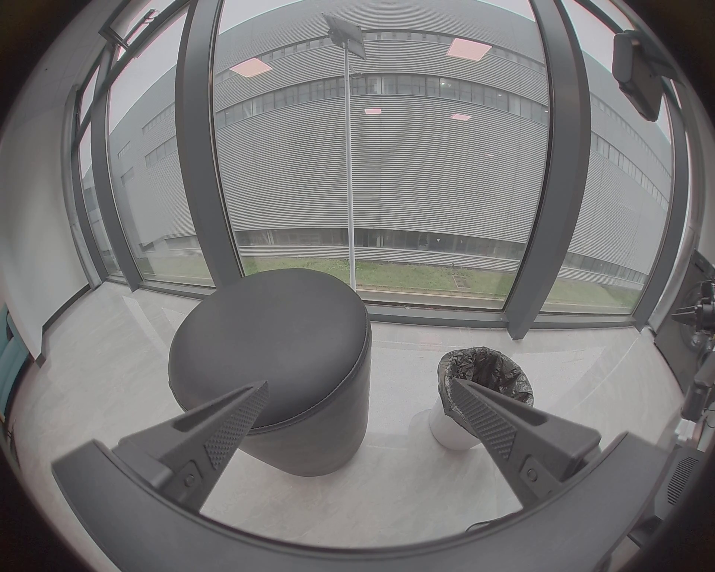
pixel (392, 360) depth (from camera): 71.8 centimeters
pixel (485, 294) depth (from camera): 82.9 centimeters
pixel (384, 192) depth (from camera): 68.3 centimeters
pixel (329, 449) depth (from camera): 23.7 centimeters
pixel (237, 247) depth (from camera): 91.1 centimeters
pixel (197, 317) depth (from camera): 25.8 centimeters
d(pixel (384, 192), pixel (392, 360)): 64.6 centimeters
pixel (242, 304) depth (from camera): 28.4 centimeters
